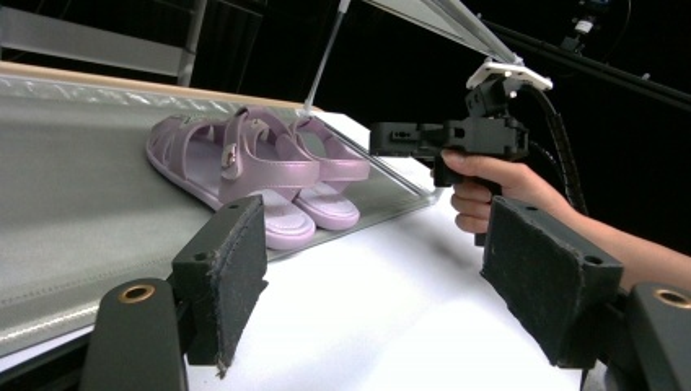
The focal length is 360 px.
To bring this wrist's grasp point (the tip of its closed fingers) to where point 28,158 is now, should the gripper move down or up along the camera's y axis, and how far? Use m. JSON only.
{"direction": "up", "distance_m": 0.032}

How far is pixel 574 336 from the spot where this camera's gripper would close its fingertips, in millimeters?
60

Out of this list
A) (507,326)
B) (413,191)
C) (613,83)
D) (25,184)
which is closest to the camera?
(25,184)

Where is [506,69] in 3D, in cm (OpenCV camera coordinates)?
(14.4, -11.4, 31.6)

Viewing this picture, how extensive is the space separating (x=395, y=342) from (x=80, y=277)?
18.1 centimetres

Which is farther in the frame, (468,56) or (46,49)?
(46,49)

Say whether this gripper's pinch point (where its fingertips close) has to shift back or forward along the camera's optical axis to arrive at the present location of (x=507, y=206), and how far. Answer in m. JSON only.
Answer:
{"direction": "back", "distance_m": 0.021}

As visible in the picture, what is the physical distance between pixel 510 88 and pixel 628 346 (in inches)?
11.95

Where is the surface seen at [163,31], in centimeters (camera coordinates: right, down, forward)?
(-89.5, -80.9, 172.9)

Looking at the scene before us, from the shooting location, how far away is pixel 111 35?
58.93 inches

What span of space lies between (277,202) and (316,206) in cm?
3.4

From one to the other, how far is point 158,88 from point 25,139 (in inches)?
7.63

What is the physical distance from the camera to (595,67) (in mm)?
1059

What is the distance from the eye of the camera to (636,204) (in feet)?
3.423

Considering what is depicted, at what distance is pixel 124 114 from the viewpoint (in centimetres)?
33.1

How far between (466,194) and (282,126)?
174mm

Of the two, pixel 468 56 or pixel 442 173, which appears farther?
pixel 468 56

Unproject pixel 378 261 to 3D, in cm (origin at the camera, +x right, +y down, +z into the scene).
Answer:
(2.8, 5.6, 30.2)

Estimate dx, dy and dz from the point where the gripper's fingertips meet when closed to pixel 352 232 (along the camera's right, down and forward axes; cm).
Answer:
(-0.3, 2.6, 21.1)

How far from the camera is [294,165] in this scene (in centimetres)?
22.4

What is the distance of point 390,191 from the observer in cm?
44.0

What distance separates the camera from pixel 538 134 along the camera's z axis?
1153mm

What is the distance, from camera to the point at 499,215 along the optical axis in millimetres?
95

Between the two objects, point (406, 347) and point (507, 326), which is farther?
point (507, 326)

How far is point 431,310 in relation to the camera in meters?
0.272

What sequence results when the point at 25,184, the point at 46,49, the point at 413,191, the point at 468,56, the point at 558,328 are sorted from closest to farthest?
the point at 558,328, the point at 25,184, the point at 413,191, the point at 468,56, the point at 46,49

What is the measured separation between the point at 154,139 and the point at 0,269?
0.467 feet
